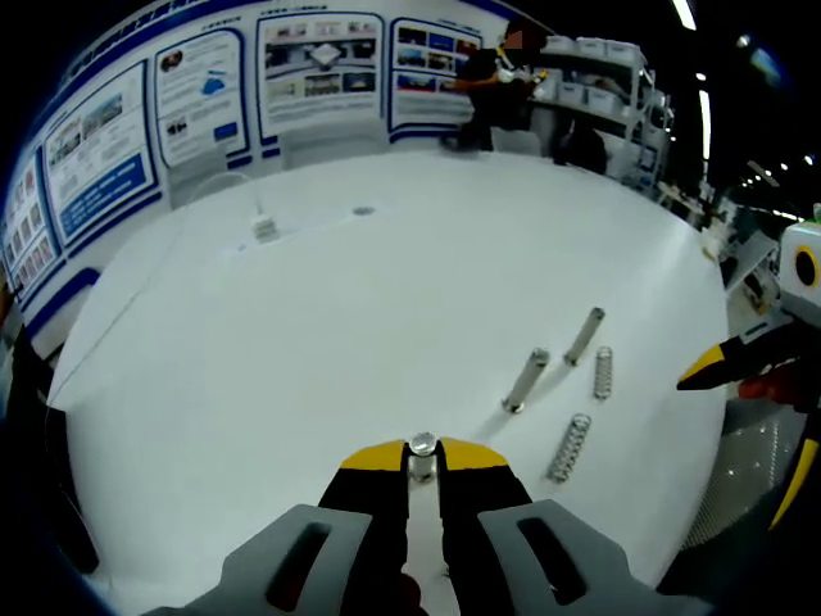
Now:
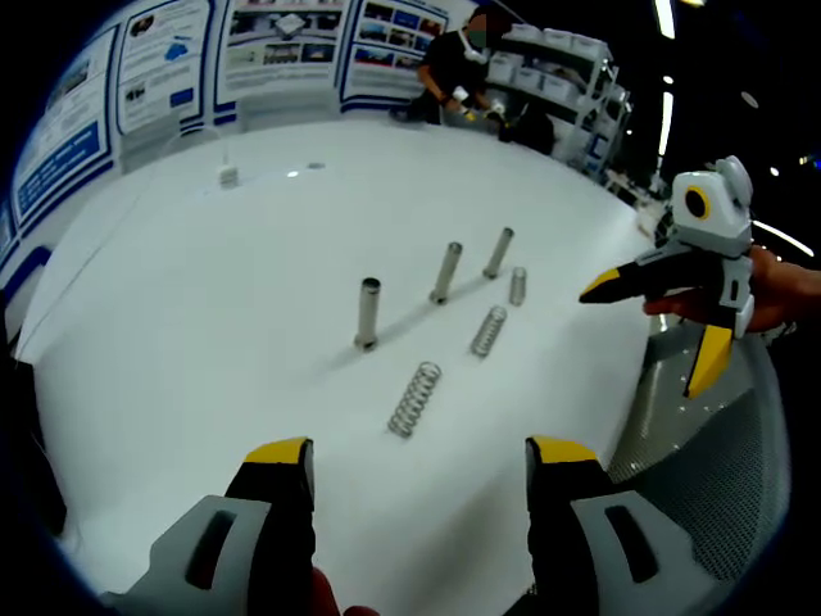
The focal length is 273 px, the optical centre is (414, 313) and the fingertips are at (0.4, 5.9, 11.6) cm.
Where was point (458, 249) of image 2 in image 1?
[544, 360]
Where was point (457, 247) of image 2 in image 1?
[540, 355]
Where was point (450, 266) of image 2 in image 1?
[533, 375]
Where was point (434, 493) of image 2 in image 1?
out of view
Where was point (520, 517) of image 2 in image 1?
out of view
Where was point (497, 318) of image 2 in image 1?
[581, 428]
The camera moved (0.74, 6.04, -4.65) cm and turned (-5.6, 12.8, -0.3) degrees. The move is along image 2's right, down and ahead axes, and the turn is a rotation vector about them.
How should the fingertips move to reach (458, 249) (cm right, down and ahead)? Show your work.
Same point in image 1: (544, 360)
Lens distortion: small
With the camera's turn undone = (544, 360) rotated by (5.6, -12.8, 0.3) degrees = (474, 331)
Disparity in y = 331 - 249 = 82 px
Pixels from centre = 331 - 313 = 18 px
Depth = (focal length · move down - pixels from centre · move ahead) / disparity = (273 · 6.04 - 18 · (-4.65)) / 82 = (1648.92 - (-83.7)) / 82 = 1732.62 / 82 = 21.1 cm
Right of the camera ≈ 3.5 cm
Down from the camera ≈ -5.1 cm
Offset = (right, down, depth) - fingertips = (3.5, -5.1, 21.1) - (0.4, 5.9, 11.6) = (3.1, -11.0, 9.5) cm
Would the fingertips close on that exact spot? no
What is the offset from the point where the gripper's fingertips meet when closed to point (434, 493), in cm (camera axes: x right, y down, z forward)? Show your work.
Same point in image 1: out of view, so can't triangulate
Depth ≈ 13.3 cm
Right of the camera ≈ 1.1 cm
Down from the camera ≈ 10.4 cm
Offset = (right, down, depth) - fingertips = (1.1, 10.4, 13.3) - (0.4, 5.9, 11.6) = (0.7, 4.5, 1.7) cm
Would the fingertips close on that exact spot? no
